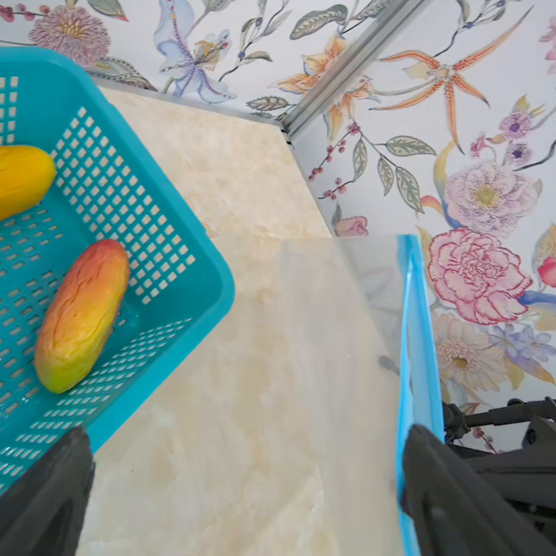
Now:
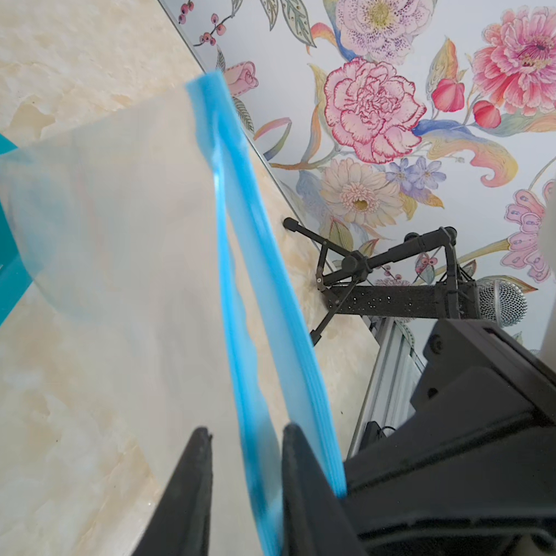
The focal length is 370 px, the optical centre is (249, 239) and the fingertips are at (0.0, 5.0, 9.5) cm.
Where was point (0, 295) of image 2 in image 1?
[192, 335]
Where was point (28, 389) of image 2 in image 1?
[164, 427]
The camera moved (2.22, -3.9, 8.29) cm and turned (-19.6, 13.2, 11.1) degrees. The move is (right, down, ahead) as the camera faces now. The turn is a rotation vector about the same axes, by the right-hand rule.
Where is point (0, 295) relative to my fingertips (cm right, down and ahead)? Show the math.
Same point in image 1: (192, 335)
Lens distortion: small
Without the rotation = (192, 335) rotated by (19.6, -13.2, -11.1) degrees = (111, 226)
Shift in x = 111 − 0 = 111 px
Pixels from centre = 111 − 249 = -138 px
Depth = (focal length × move right − pixels from centre × move ahead) / shift = (370 × 2.22 − (-138) × 8.29) / 111 = (821.4 − (-1144.02)) / 111 = 1965.42 / 111 = 17.7 cm
Right of the camera ≈ -11.9 cm
Down from the camera ≈ 2.5 cm
From the fingertips = (right, down, depth) − fingertips = (-11.9, 2.5, 17.7) − (0.0, 5.0, 9.5) = (-11.9, -2.5, 8.2) cm
If I closed now, would that point be between the fingertips? no
